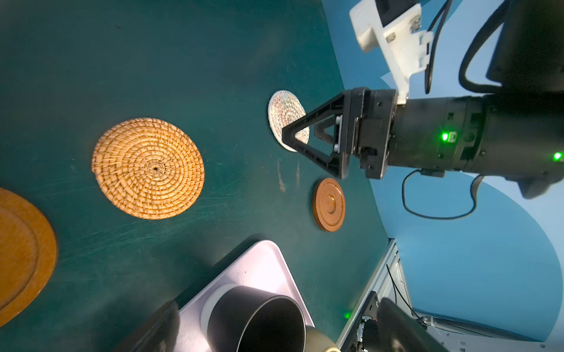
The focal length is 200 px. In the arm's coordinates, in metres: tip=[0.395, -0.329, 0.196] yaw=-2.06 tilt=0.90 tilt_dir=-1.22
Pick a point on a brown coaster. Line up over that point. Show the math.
Brown coaster: at (327, 199)
Where the gripper would land: (175, 261)
Gap right in the image ≈ 0.292 m
Gap up in the image ≈ 0.091 m
Image right, in the arm's axes = (cos(yaw), sin(yaw)) = (cos(-2.06), sin(-2.06)) = (-0.470, -0.883)
Image up, in the arm's axes = (-sin(yaw), cos(yaw)) = (0.883, -0.470)
Move = gap right × image right + gap up × image up = 0.292 × (-0.470, -0.883) + 0.091 × (0.883, -0.470) = (-0.057, -0.301) m
Target = tip + move = (0.395, -0.329) + (-0.057, -0.301) = (0.338, -0.630) m
Length of the move = √((-0.057)² + (-0.301)²) = 0.306 m
Already lined up (within 0.02 m)? 0.306 ≥ 0.02, so no
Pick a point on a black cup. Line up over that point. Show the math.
Black cup: at (247, 309)
Where the gripper would land: (175, 261)
Gap right in the image ≈ 0.042 m
Gap up in the image ≈ -0.033 m
Image right, in the arm's axes = (cos(yaw), sin(yaw)) = (cos(-2.06), sin(-2.06)) = (-0.470, -0.883)
Image up, in the arm's axes = (-sin(yaw), cos(yaw)) = (0.883, -0.470)
Move = gap right × image right + gap up × image up = 0.042 × (-0.470, -0.883) + (-0.033) × (0.883, -0.470) = (-0.049, -0.022) m
Target = tip + move = (0.395, -0.329) + (-0.049, -0.022) = (0.346, -0.351) m
Length of the move = √((-0.049)² + (-0.022)²) = 0.054 m
Already lined up (within 0.02 m)? 0.054 ≥ 0.02, so no
